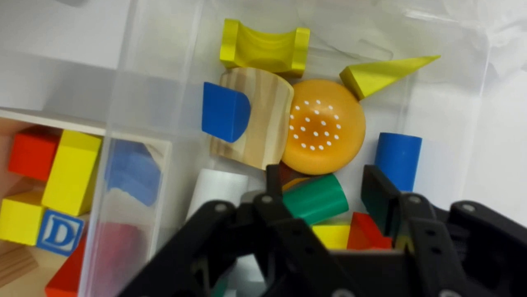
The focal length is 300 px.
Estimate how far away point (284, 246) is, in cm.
8.9
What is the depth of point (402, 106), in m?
0.24
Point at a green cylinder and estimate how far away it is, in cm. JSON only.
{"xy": [317, 200], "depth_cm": 21.1}
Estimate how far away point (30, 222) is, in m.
0.22
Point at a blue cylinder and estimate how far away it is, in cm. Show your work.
Position in the image: (398, 159)
Opposite edges: (375, 157), (417, 165)
Apparent size = √((417 − 375)² + (165 − 157)²) = 43 px
Actual size ≈ 2.9 cm
Distance from the camera = focal length × actual size ÷ apparent size = 300 × 2.9 ÷ 43 = 20.2 cm
